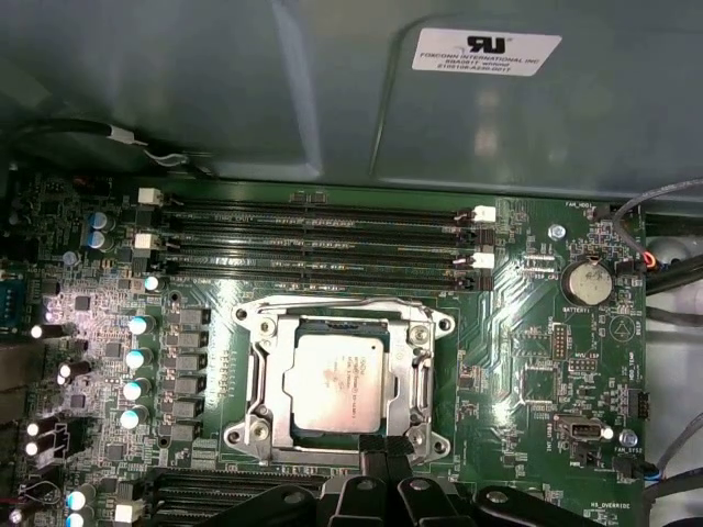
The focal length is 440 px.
**How long would a straight line from the thin metal lever at (372, 300) to the cpu cover at (265, 373) be?**
2.3 inches

**Next, the distance between the coin battery at (586, 282) and pixel (211, 379).**
7.0 inches

**Given pixel (380, 492) and the thin metal lever at (372, 300), return the one farther from the camera.**
The thin metal lever at (372, 300)

**Depth difference? the cpu cover at (265, 373) vs. pixel (671, 57).**
3.9 inches

**please estimate depth for pixel (380, 142)**
6.1 inches

**What depth does the camera see the coin battery at (586, 282) at?**
7.8 inches

**Which object lies further away from the lens, pixel (211, 379) or pixel (443, 127)?**
Pixel (211, 379)

